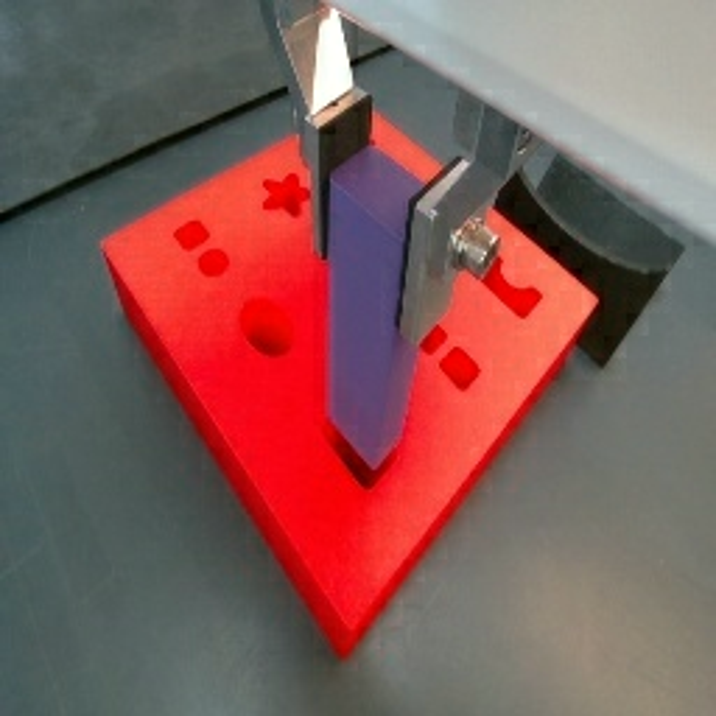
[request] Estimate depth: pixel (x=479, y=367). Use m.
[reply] 0.248 m
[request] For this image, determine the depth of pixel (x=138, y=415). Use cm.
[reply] 26.9 cm
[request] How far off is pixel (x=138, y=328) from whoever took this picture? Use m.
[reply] 0.286 m
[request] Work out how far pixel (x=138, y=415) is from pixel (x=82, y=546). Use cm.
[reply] 6.3 cm
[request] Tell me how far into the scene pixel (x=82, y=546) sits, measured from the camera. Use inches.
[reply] 9.1 in
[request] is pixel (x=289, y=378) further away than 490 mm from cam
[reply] no
